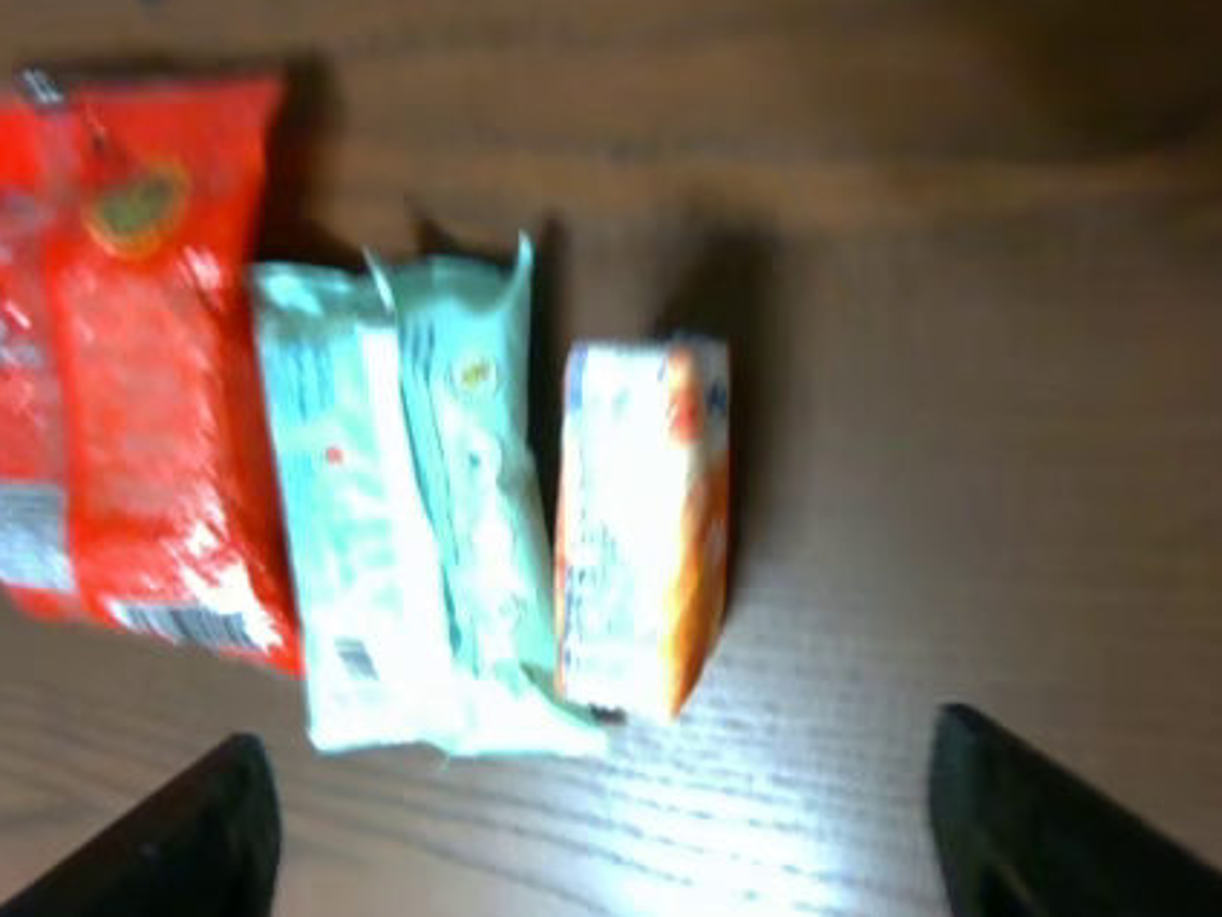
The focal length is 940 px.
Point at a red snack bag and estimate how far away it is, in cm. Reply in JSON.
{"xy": [122, 422], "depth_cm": 24.5}
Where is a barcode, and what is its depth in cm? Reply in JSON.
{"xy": [194, 624], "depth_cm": 25.4}
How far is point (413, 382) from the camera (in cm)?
22.1
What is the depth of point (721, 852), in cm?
24.1
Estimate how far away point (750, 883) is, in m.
0.24
